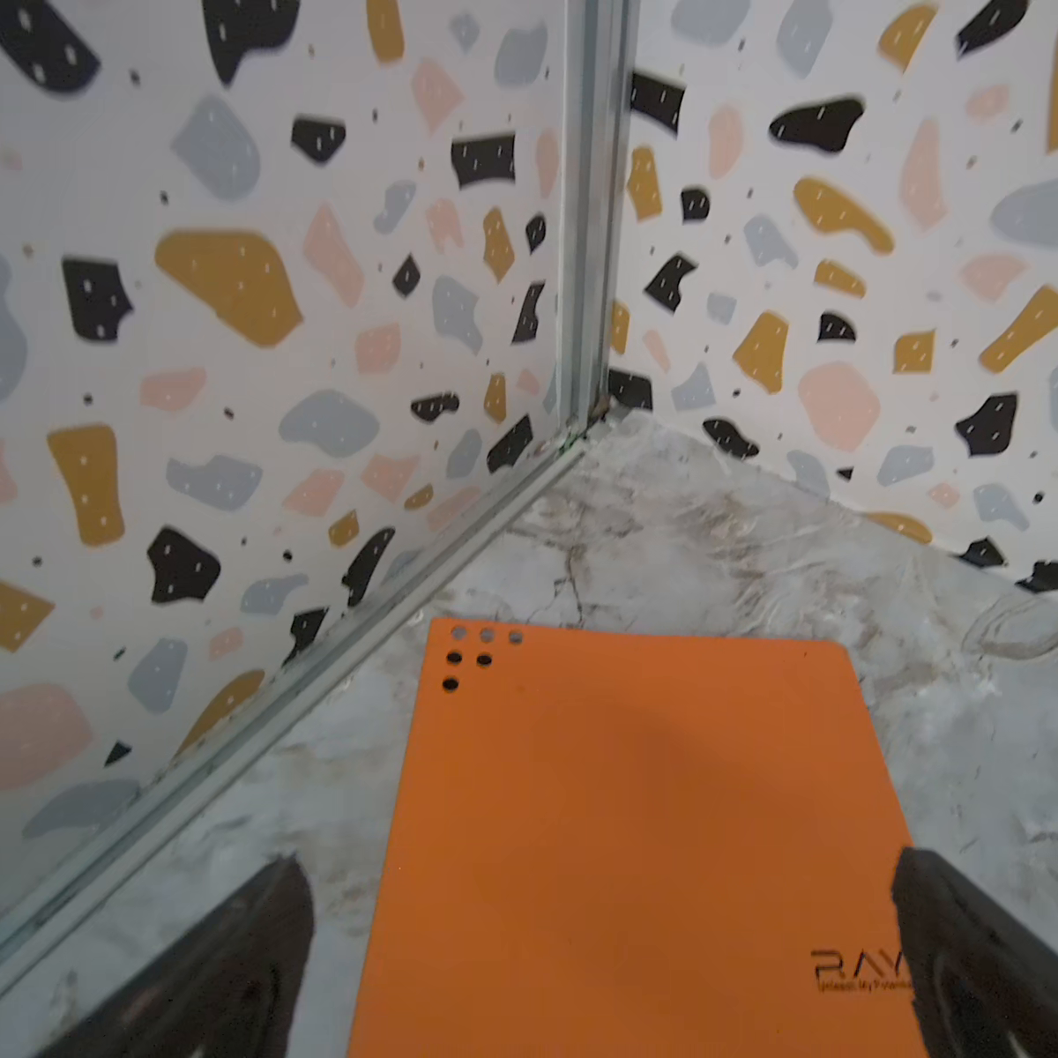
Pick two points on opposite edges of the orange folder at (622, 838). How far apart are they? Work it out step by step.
True size ≈ 23.7 cm
Edges: (389, 838), (910, 838)
Size in pixels = 910 - 389 = 521 px
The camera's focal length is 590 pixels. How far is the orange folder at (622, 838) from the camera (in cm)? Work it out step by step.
Depth = focal length × true size / size in pixels = 590 × 23.7 / 521 = 26.8 cm
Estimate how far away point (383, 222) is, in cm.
30.4
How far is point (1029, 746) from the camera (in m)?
0.316
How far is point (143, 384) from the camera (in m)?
0.242
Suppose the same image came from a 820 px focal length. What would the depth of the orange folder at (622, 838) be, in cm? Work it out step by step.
Depth = focal length × true size / size in pixels = 820 × 23.7 / 521 = 37.3 cm
